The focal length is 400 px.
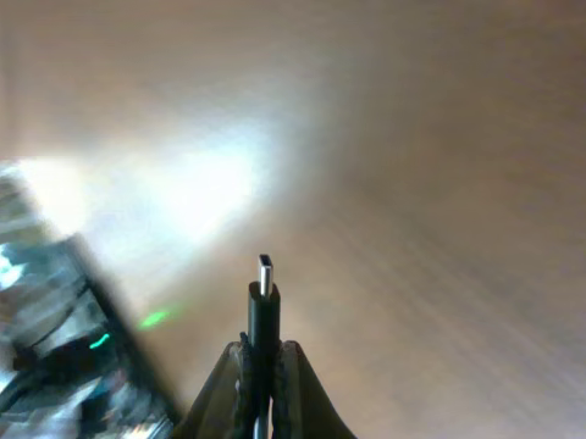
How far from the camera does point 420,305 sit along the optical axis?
20.8 cm

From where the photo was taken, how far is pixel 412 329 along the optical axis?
0.215 metres

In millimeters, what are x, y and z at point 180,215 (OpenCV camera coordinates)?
(-104, -4, 358)

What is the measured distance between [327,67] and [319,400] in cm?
18.7

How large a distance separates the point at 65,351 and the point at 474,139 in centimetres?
49.1

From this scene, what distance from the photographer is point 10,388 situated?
388 millimetres

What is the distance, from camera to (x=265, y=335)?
85 mm

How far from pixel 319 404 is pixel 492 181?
0.464ft

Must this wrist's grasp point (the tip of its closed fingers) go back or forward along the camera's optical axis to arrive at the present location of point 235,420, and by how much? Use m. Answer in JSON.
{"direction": "back", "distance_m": 0.036}

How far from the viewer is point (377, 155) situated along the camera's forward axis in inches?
8.12

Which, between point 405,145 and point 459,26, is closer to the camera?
point 459,26

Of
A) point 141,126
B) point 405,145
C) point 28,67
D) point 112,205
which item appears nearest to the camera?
point 405,145

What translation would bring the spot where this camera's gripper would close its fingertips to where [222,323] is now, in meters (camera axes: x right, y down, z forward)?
(-0.056, 0.058, 0.253)

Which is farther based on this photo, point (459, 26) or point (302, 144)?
point (302, 144)

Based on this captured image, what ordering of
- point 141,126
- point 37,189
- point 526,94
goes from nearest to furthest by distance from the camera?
point 526,94
point 141,126
point 37,189

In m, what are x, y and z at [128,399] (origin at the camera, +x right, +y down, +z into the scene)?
(-0.201, 0.220, 0.470)

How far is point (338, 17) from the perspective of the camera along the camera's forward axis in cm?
20.4

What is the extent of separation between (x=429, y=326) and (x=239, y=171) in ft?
0.526

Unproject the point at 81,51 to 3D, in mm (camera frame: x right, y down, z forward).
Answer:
(-244, -194, 438)

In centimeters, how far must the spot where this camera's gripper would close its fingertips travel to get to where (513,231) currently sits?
12.7

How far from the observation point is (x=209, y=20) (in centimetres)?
27.3

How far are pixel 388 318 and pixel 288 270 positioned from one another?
0.077m

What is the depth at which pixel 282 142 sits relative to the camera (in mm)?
250

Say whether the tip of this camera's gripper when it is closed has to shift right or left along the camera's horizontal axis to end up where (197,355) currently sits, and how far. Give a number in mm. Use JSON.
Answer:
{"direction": "left", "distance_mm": 91}

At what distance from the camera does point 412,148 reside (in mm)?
192

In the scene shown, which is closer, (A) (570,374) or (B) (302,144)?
(A) (570,374)

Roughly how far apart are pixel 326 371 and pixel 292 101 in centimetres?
17.7
